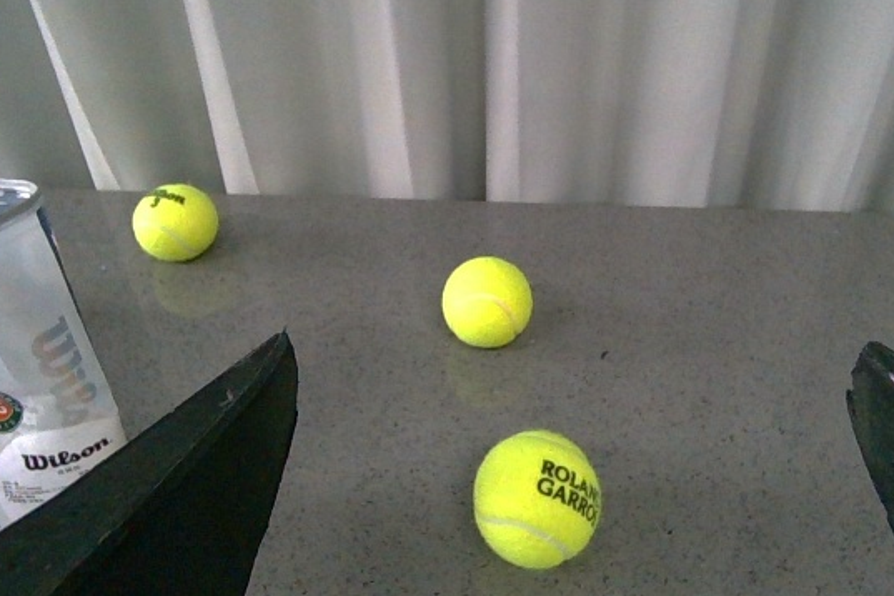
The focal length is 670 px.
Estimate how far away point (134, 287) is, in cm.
57.0
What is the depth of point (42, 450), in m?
0.296
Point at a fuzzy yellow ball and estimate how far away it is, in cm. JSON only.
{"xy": [177, 220], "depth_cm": 56.9}
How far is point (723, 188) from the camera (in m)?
0.720
